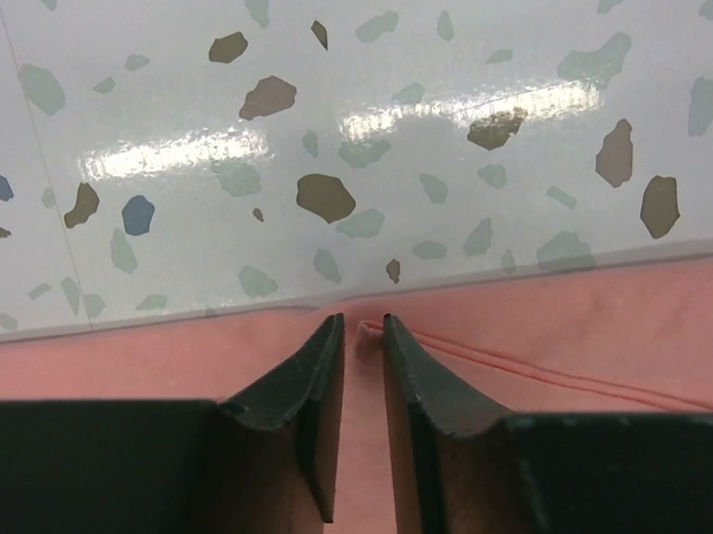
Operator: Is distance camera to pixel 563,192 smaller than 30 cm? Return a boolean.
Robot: true
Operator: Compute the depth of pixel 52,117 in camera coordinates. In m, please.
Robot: roughly 0.164 m
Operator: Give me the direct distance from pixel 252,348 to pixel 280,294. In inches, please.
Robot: roughly 0.9 in
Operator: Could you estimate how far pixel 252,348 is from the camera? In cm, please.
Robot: roughly 17.3 cm
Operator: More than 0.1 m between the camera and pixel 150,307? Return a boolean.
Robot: true
